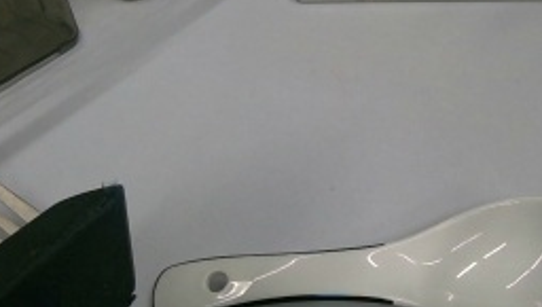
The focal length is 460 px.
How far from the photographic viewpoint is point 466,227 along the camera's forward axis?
14.1cm

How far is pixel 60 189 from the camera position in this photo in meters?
0.164

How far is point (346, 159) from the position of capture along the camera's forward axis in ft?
0.569

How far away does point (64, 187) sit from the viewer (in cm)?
16.5

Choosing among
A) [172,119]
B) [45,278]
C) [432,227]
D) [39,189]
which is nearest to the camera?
[45,278]

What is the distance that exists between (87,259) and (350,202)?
10.3cm

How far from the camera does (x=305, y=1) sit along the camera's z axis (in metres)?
0.236

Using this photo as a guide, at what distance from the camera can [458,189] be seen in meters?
0.165

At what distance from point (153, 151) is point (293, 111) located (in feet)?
0.186

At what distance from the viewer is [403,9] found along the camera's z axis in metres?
0.234

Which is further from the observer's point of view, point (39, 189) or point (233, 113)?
point (233, 113)

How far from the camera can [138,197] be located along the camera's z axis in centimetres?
16.3

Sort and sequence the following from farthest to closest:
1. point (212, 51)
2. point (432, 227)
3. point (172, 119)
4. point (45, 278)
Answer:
1. point (212, 51)
2. point (172, 119)
3. point (432, 227)
4. point (45, 278)

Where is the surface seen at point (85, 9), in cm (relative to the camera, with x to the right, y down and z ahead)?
(-8.6, -6.7, 22.7)

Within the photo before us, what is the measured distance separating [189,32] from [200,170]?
3.11 inches

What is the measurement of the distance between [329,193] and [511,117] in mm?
90

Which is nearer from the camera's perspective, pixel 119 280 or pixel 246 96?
pixel 119 280

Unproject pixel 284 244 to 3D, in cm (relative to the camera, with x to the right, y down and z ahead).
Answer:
(0.5, 3.0, 15.1)

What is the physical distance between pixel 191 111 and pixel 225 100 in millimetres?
14

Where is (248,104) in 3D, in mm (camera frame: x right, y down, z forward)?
(-9, -20, 191)

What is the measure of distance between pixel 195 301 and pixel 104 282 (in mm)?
53

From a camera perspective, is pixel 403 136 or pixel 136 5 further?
pixel 136 5

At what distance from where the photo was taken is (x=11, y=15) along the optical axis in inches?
7.13
